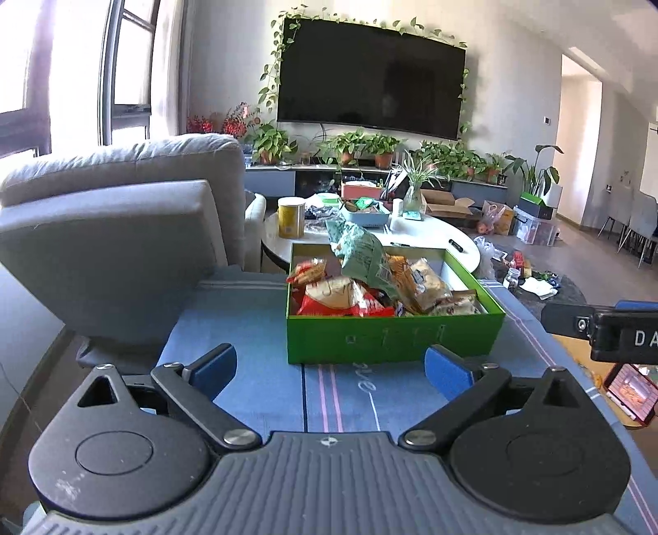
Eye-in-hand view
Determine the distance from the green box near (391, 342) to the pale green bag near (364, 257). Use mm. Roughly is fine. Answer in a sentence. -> From the green box near (391, 342) to the pale green bag near (364, 257) it is 94 millimetres.
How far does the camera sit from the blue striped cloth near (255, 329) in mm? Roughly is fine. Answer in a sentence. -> From the viewpoint of this photo, the blue striped cloth near (255, 329) is 351 millimetres away.
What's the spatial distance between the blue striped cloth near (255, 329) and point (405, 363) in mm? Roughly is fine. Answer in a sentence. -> The estimated distance from point (405, 363) to the blue striped cloth near (255, 329) is 175 millimetres.
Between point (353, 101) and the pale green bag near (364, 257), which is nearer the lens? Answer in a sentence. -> Comparing the pale green bag near (364, 257) and point (353, 101), the smaller distance from the camera belongs to the pale green bag near (364, 257).
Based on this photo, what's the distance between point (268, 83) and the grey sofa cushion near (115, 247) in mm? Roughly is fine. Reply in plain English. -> Straight-line distance, point (268, 83) to the grey sofa cushion near (115, 247): 1953 millimetres.
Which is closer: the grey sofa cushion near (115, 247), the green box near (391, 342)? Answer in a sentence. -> Looking at the grey sofa cushion near (115, 247) and the green box near (391, 342), what sits nearer the lens is the green box.
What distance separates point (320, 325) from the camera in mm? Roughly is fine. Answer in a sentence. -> Point (320, 325) is at a depth of 284 millimetres.
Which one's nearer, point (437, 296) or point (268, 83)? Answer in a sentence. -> When point (437, 296) and point (268, 83) are compared by distance to the camera, the closer is point (437, 296).
